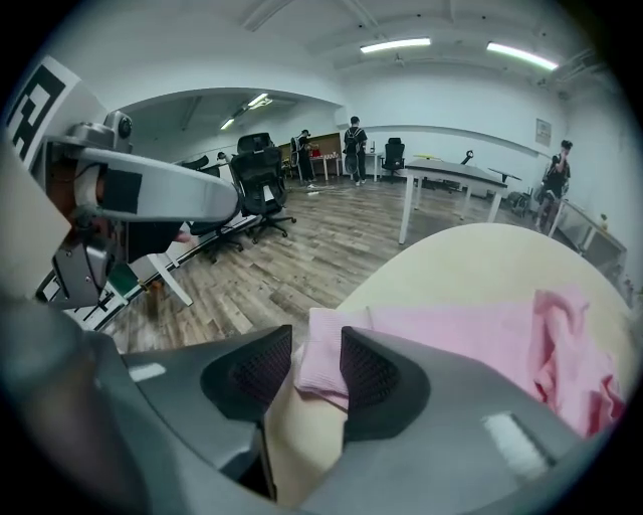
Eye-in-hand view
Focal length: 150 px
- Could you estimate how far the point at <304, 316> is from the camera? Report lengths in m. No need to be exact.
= 0.95
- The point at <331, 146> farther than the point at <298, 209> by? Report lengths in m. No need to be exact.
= 1.70
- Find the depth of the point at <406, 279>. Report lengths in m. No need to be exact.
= 0.16
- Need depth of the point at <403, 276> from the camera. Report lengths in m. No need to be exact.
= 0.17
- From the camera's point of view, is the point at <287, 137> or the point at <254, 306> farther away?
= point at <287, 137>
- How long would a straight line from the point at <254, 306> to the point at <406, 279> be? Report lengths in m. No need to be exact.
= 1.13
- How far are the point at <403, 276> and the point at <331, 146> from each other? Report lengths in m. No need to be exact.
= 5.35
